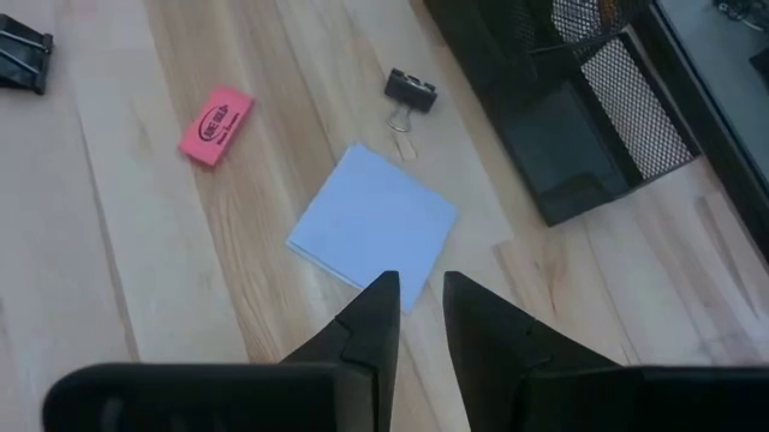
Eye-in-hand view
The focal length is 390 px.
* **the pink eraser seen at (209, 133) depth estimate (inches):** 8.2
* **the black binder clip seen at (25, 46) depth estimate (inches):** 7.5
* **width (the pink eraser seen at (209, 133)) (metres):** 0.020
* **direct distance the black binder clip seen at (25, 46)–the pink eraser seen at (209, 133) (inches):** 3.7
